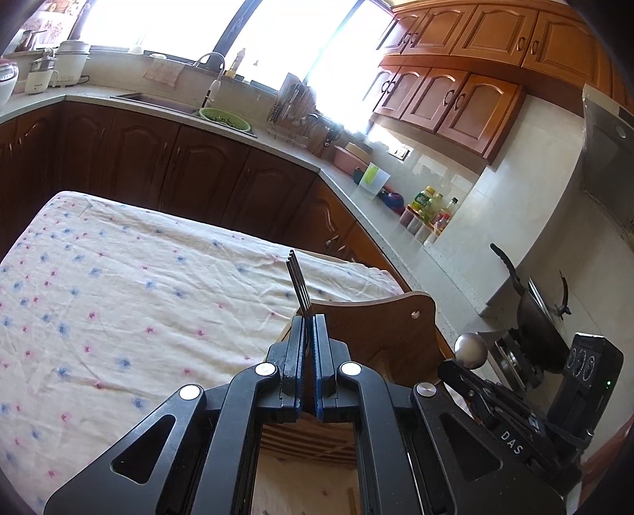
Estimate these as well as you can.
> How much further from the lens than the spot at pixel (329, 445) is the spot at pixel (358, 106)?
132.0 cm.
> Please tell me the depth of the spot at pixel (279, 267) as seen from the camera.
40.6 cm.
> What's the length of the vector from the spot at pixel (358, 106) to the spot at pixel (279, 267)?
157.7 cm.
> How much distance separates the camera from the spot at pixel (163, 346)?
20.4 cm.
